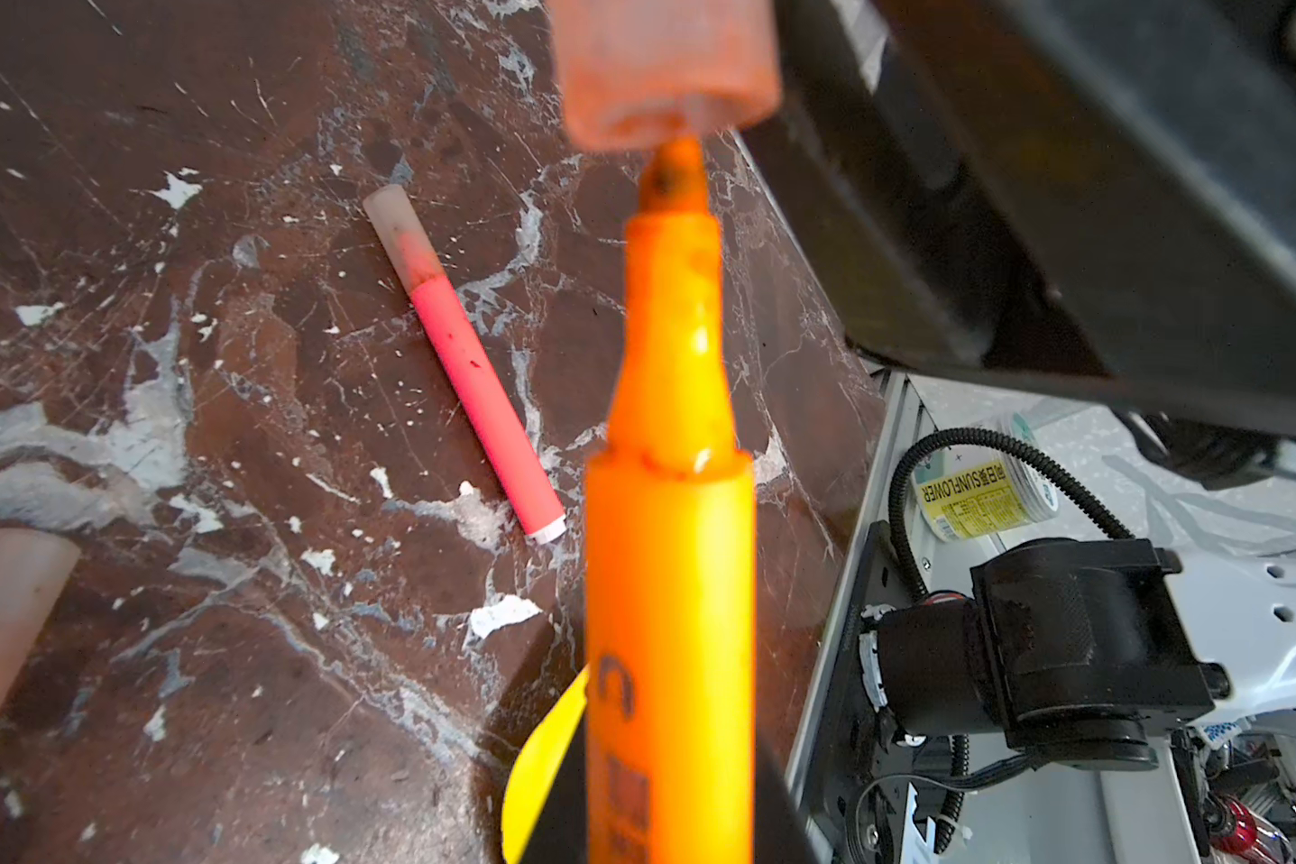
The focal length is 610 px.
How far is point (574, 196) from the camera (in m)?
0.32
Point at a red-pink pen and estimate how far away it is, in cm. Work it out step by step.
Position in the image: (418, 268)
Edges: (380, 190), (554, 539)
Apparent span = √((554 - 380)² + (539 - 190)²) = 390 px
True span ≈ 13.4 cm
Distance = focal length · true span / apparent span = 610 · 13.4 / 390 = 21.0 cm
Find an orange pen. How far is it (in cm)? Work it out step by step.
Position in the image: (689, 850)
Edges: (585, 527), (754, 527)
Apparent span = 754 - 585 = 169 px
True span ≈ 1.4 cm
Distance = focal length · true span / apparent span = 610 · 1.4 / 169 = 5.1 cm
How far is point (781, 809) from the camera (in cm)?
6.0
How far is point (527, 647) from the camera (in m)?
0.21
